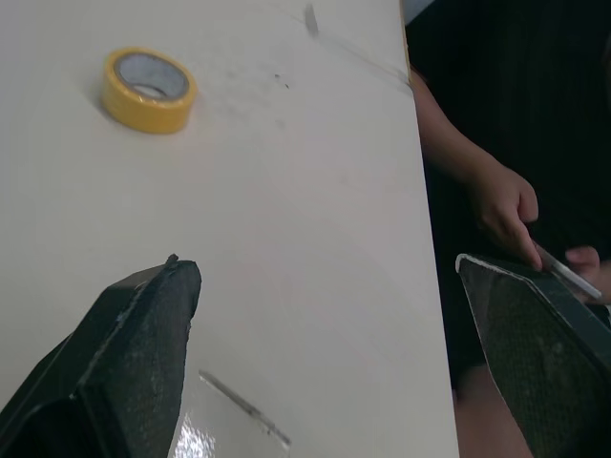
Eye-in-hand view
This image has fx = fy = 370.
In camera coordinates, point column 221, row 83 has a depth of 0.247 m.
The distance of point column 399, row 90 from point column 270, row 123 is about 0.193 m.
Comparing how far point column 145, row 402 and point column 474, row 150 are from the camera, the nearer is point column 145, row 402.
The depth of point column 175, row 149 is 0.195 m.
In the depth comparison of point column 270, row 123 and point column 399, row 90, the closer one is point column 270, row 123.
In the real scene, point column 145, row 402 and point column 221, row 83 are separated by 0.224 m, point to point.
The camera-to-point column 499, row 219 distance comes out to 0.489 m.
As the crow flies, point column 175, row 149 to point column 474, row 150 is 0.464 m.
